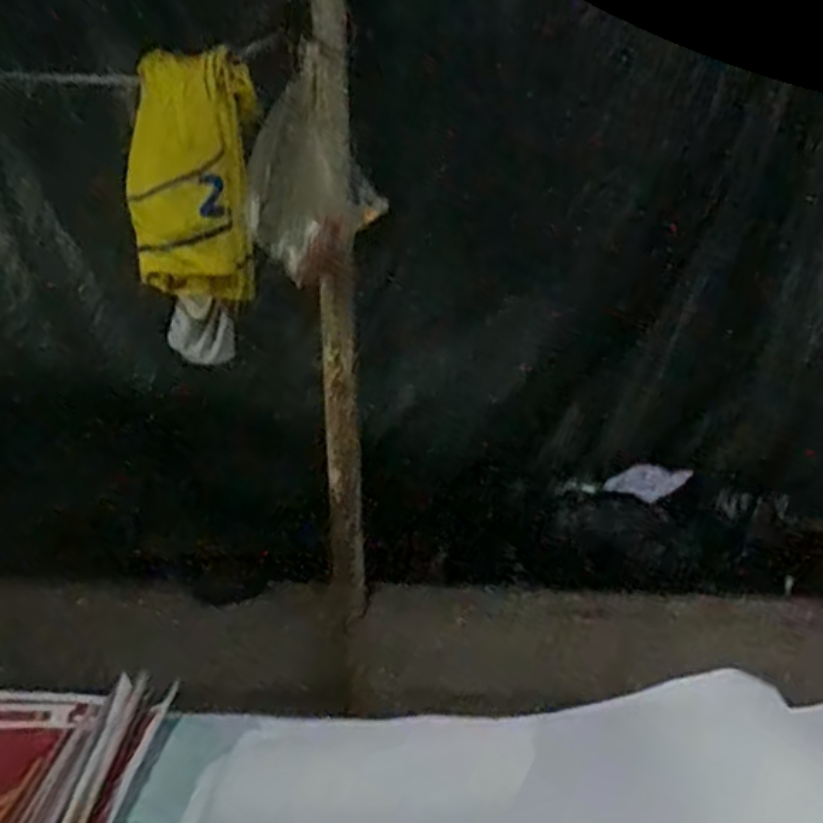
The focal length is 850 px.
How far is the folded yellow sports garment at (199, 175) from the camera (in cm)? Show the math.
Edge pixels: (193, 54), (188, 296)
Actual span ≈ 38.9 cm
Apparent span = √((193 − 188)² + (296 − 54)²) = 242 px
Distance from the camera = focal length × actual span ÷ apparent span = 850 × 38.9 ÷ 242 = 136.6 cm
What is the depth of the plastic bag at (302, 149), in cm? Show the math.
Edge pixels: (304, 39), (385, 214)
Actual span ≈ 31.0 cm
Apparent span = √((385 − 304)² + (214 − 39)²) = 193 px
Distance from the camera = focal length × actual span ÷ apparent span = 850 × 31.0 ÷ 193 = 136.5 cm
